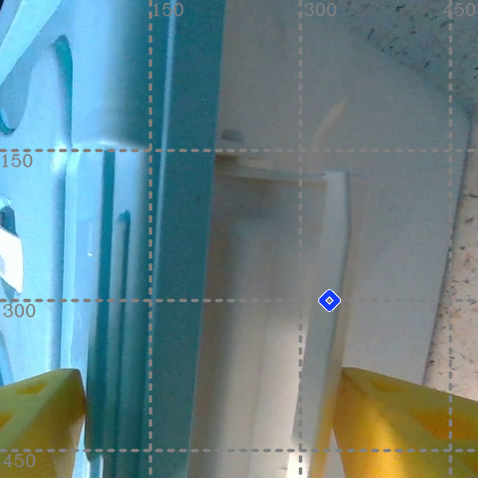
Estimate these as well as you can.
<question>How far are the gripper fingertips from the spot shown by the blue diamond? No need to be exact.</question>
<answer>Around 0.04 meters.</answer>
